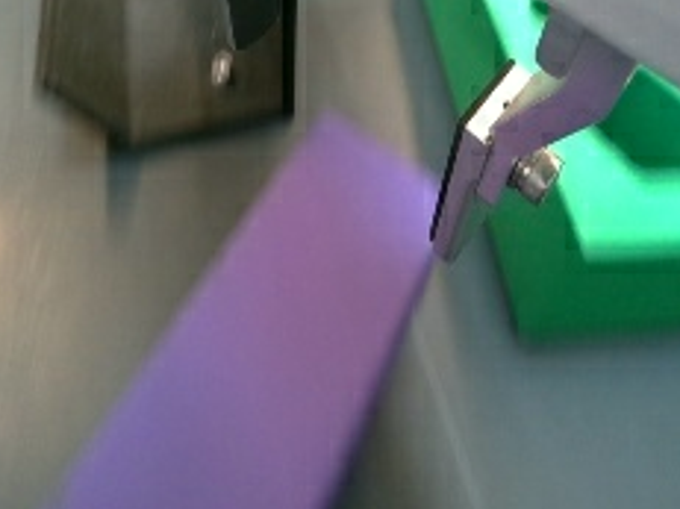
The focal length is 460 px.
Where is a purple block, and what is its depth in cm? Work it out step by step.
Pixel: (228, 451)
Endpoints: (163, 340), (346, 464)
Span in pixels = √((346 − 163)² + (464 − 340)²) = 221 px
Real span ≈ 5.8 cm
Distance from the camera = focal length × real span / span in pixels = 460 × 5.8 / 221 = 12.1 cm
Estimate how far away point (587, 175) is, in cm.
15.5
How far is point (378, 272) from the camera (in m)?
0.148
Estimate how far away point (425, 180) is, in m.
0.168
